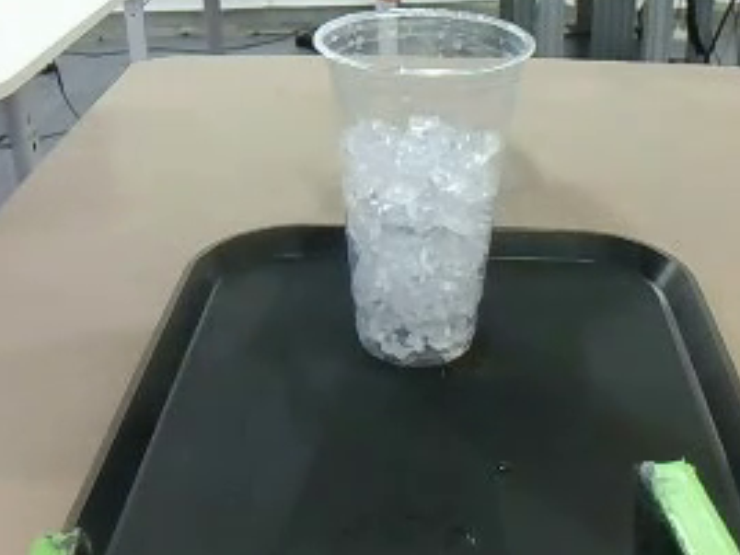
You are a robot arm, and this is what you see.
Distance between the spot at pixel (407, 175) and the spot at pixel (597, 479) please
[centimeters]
14.4
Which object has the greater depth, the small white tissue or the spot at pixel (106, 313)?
not visible
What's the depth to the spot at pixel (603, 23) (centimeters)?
267.1
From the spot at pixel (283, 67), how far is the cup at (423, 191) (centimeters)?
48.3
